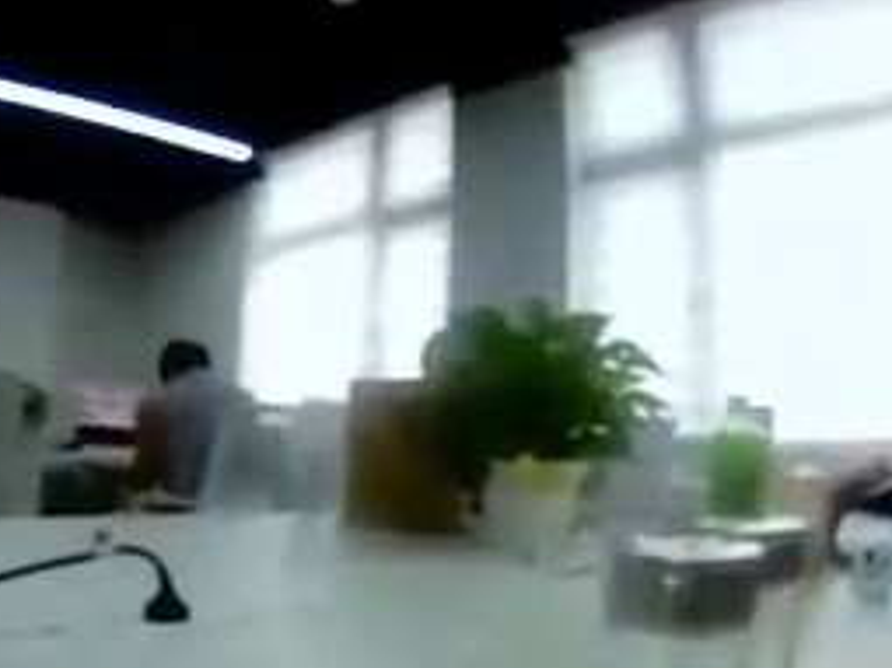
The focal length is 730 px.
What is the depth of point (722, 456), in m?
0.76
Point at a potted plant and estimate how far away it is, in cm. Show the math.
Pixel: (540, 396)
Endpoints: (461, 490), (591, 312)
Size in pixels = √((591 - 461)² + (490 - 312)²) = 220 px
Real size ≈ 34.3 cm
Depth = focal length · real size / size in pixels = 730 · 34.3 / 220 = 113.8 cm
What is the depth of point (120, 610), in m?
0.56
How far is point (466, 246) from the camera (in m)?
3.31
